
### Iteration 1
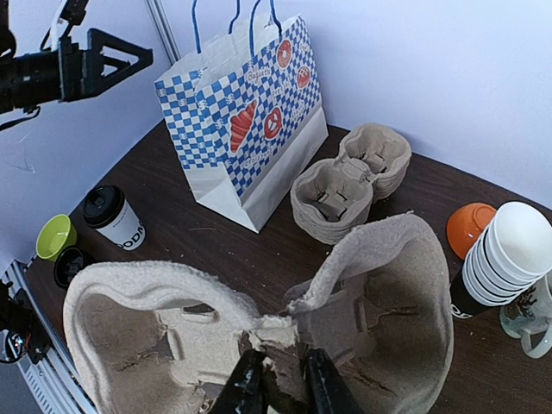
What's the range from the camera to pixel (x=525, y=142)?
roughly 394 millimetres

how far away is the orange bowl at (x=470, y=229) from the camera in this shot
roughly 400 millimetres


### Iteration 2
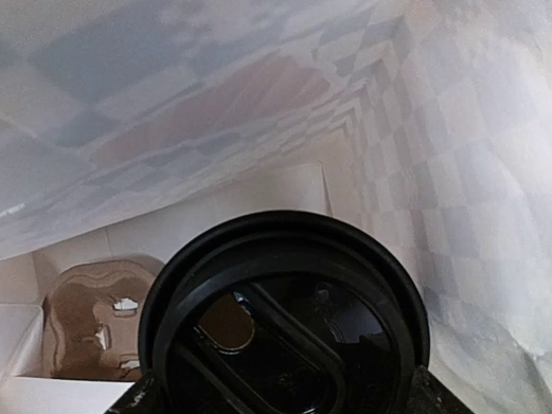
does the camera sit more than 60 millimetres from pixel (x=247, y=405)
yes

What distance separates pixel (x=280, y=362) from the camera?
roughly 91 millimetres

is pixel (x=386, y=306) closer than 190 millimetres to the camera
yes


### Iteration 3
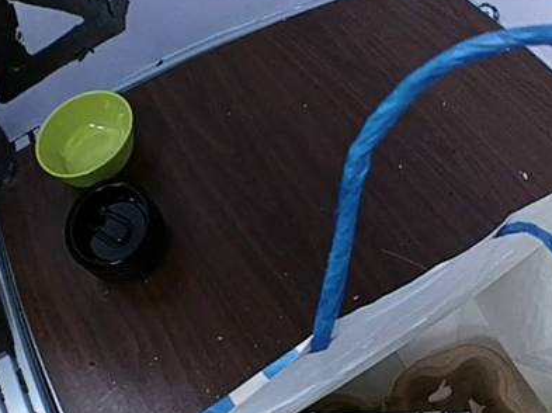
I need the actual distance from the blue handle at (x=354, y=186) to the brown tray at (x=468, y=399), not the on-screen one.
roughly 348 millimetres

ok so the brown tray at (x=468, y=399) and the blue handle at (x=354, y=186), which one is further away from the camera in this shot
the brown tray

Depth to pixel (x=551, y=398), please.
roughly 310 millimetres


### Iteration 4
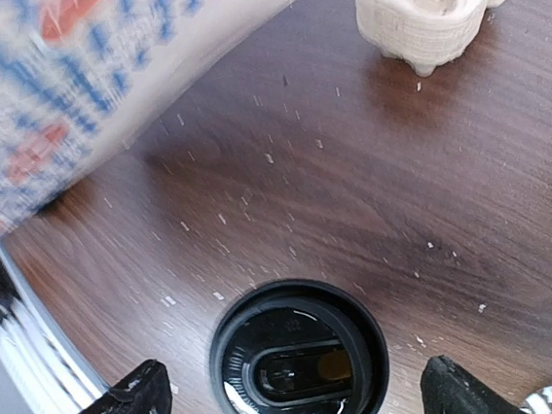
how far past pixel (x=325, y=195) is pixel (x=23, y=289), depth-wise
roughly 81 millimetres

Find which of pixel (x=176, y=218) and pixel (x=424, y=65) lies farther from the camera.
pixel (x=176, y=218)

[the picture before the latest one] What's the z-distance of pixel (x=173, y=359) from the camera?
roughly 402 millimetres


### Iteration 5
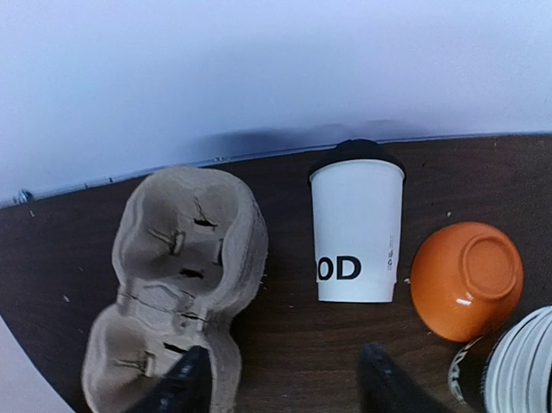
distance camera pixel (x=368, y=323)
roughly 241 millimetres

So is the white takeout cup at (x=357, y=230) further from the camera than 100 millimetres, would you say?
yes

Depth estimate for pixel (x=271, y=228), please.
roughly 302 millimetres

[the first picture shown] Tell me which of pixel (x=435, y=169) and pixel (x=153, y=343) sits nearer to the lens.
pixel (x=153, y=343)

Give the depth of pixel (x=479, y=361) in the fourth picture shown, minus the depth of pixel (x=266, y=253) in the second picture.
115 millimetres

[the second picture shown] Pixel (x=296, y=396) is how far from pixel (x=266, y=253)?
roughly 41 millimetres

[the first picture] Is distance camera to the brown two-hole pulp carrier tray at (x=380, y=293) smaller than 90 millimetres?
no

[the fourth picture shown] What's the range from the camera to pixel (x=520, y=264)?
roughly 214 millimetres

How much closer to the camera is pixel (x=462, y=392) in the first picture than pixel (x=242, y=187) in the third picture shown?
189 millimetres

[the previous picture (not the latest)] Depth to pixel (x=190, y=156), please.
roughly 330 millimetres

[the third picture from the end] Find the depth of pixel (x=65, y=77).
roughly 571 millimetres

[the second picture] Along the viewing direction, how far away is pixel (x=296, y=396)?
roughly 89 millimetres

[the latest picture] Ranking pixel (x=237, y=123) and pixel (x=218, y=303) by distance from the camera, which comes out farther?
pixel (x=237, y=123)

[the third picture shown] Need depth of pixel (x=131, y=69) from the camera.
roughly 621 millimetres

